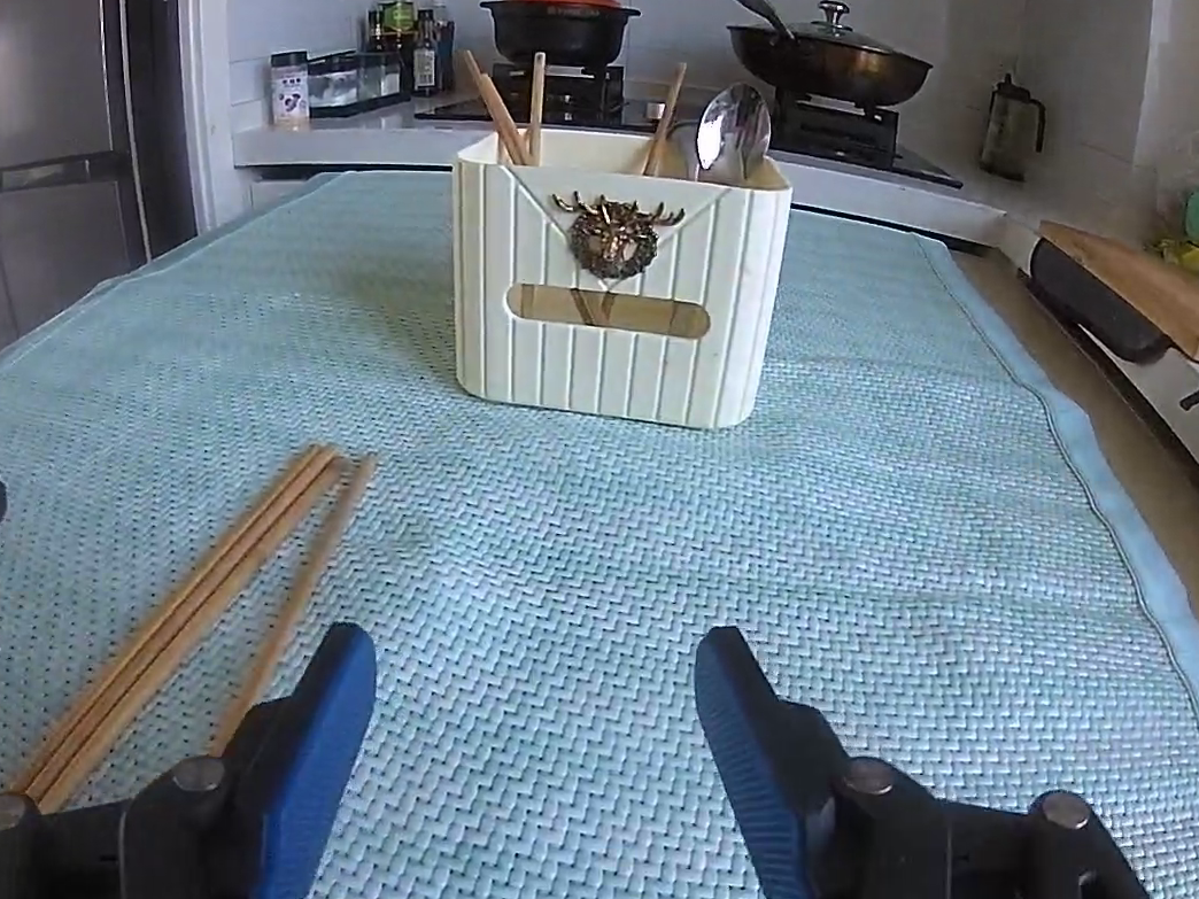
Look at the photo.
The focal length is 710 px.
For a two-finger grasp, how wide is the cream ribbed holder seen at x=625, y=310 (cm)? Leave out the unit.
15.4
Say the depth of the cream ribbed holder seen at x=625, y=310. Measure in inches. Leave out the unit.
12.9
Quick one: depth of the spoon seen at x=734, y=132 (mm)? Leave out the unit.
359
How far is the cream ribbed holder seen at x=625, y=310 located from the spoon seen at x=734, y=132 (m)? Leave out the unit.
0.138
